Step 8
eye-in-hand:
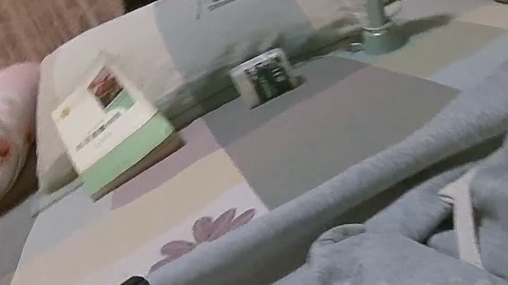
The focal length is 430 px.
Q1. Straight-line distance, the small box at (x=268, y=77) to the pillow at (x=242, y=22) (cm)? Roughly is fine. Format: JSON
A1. {"result_cm": 16}

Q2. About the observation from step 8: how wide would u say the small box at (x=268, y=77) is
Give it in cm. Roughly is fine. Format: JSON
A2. {"result_cm": 9}

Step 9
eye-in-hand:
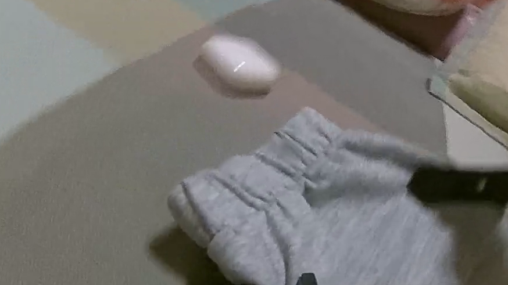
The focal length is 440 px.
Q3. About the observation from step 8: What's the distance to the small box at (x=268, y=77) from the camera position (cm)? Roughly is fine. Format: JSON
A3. {"result_cm": 63}

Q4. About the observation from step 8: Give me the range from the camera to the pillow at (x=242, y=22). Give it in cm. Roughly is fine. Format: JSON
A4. {"result_cm": 72}

